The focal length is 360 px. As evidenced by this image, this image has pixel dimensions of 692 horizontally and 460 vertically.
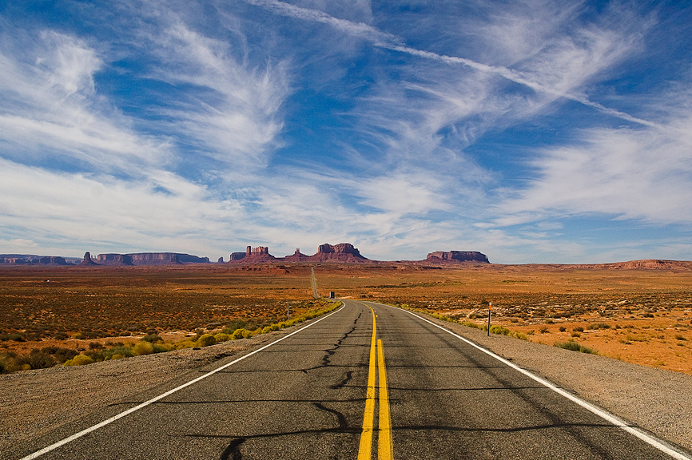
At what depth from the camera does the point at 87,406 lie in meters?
5.59

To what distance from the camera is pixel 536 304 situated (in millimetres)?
41836

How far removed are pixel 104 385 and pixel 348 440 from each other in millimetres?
5482

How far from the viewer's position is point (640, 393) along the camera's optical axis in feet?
19.3

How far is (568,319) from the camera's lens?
91.3 ft

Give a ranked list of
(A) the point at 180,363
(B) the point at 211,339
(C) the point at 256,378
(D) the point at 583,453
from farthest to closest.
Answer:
(B) the point at 211,339 > (A) the point at 180,363 > (C) the point at 256,378 > (D) the point at 583,453

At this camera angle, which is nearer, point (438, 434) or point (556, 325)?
point (438, 434)

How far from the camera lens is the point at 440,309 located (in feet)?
134

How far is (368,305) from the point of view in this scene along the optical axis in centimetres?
4117

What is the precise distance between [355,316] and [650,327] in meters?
17.7

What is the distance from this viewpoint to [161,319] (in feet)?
114

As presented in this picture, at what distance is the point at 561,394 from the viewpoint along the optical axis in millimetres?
5786

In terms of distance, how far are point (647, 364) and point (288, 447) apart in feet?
40.0

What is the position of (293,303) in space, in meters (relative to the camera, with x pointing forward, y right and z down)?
(51.80, -7.44, 10.73)

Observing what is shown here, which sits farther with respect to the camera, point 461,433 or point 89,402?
point 89,402

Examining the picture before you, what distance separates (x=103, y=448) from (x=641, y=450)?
5.80m

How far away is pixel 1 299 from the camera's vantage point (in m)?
51.7

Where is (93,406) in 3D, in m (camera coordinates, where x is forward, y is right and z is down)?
(5.58, -3.87, 2.72)

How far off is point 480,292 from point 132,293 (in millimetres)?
69133

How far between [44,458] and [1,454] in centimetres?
60

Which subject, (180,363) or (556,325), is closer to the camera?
(180,363)

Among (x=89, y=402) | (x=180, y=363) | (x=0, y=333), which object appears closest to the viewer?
(x=89, y=402)

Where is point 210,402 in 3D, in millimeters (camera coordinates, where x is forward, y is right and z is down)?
(5622, -2100, 2693)
